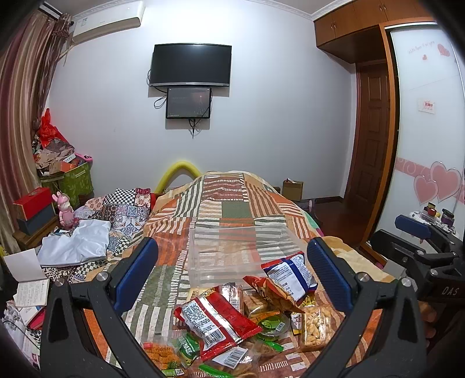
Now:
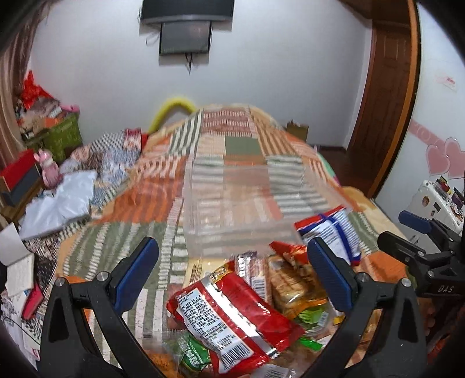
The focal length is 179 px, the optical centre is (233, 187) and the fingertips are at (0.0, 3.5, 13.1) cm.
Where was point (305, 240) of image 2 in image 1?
[269, 275]
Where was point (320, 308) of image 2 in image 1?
[279, 319]
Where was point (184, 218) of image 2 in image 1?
[188, 264]
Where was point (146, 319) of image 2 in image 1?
[157, 325]
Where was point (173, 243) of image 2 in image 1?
[179, 280]
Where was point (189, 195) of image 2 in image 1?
[191, 248]
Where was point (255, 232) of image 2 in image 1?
[239, 274]
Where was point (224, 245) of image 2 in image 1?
[216, 281]
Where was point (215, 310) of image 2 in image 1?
[204, 311]
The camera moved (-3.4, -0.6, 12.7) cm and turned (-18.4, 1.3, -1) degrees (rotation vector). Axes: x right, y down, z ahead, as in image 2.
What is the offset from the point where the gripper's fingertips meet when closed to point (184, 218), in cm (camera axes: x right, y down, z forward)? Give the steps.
Same point in image 1: (188, 264)
Lens distortion: too large to triangulate
Depth ≈ 31.5 cm
Right of the camera ≈ -8.9 cm
Down from the camera ≈ 5.7 cm
Offset = (right, down, depth) - fingertips = (-8.9, 5.7, 31.5) - (0.0, 3.5, 13.1) = (-8.9, 2.2, 18.4) cm
If I closed now, would that point be between the fingertips? no
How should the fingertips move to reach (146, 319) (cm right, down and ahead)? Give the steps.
Same point in image 1: (157, 325)
Lens distortion: too large to triangulate
Depth ≈ 15.6 cm
Right of the camera ≈ -10.7 cm
Down from the camera ≈ 16.2 cm
Offset = (right, down, depth) - fingertips = (-10.7, 16.2, 15.6) - (0.0, 3.5, 13.1) = (-10.7, 12.7, 2.5) cm
If I closed now, would that point be between the fingertips? no
